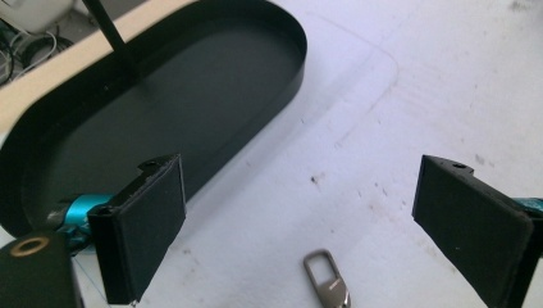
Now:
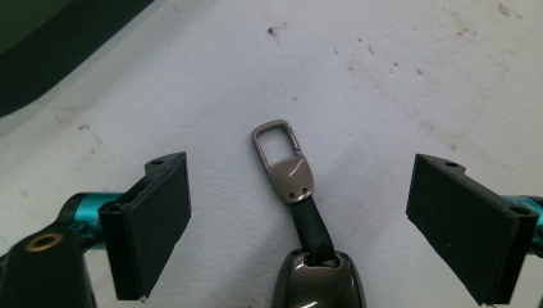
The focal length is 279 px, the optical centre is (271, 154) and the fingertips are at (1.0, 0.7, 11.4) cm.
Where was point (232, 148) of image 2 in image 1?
[289, 269]
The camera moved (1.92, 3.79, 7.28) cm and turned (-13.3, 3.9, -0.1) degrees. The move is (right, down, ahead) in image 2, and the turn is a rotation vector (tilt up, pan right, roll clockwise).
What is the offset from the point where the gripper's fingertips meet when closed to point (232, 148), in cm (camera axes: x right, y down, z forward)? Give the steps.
Same point in image 1: (289, 269)
Lens distortion: small
With the camera's turn undone = (289, 269) rotated by (13.3, -3.9, 0.1) degrees = (269, 199)
Shift in y = 199 - 148 = 51 px
Pixels from centre = 199 - 154 = 45 px
Depth = (focal length · move down - pixels from centre · move ahead) / shift = (279 · 3.79 - 45 · 7.28) / 51 = (1057.41 - 327.6) / 51 = 729.81 / 51 = 14.3 cm
Right of the camera = (x - centre x) · depth / focal length = (232 - 271) · 14.3 / 279 = -2.0 cm
Down from the camera = (y - centre y) · depth / focal length = (148 - 154) · 14.3 / 279 = -0.3 cm
Offset = (right, down, depth) - fingertips = (-2.0, -0.3, 14.3) - (1.0, 0.7, 11.4) = (-3.0, -1.0, 2.9) cm
Between the fingers? no
